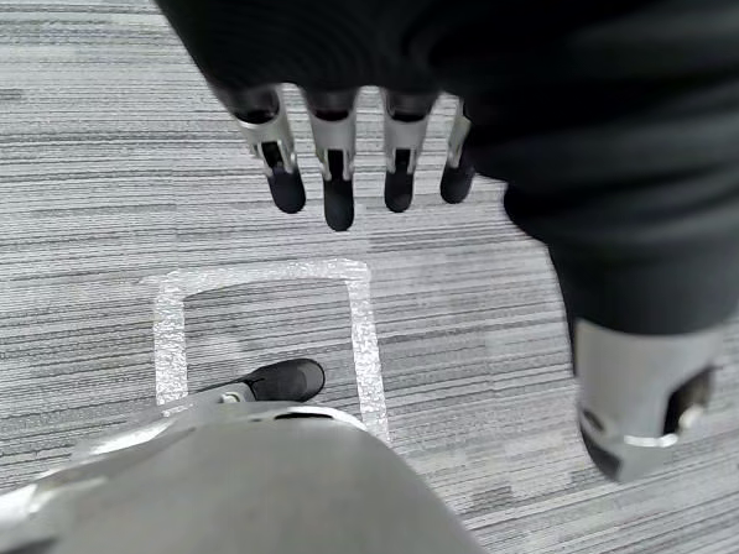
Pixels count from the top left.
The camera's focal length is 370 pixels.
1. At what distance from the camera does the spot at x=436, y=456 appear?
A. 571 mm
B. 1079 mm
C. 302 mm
A
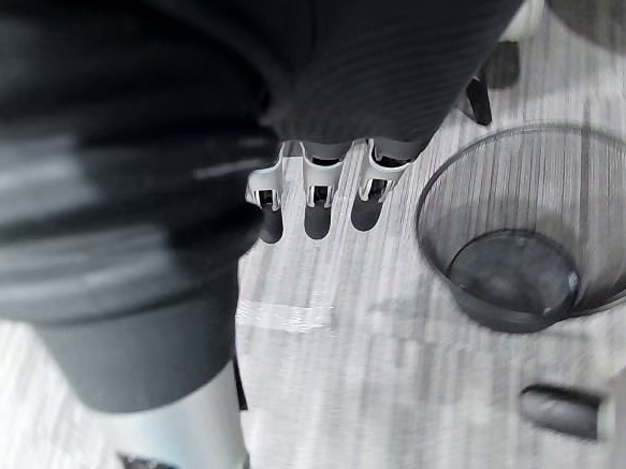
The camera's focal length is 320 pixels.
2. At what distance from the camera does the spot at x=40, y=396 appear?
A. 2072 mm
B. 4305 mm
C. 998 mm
C
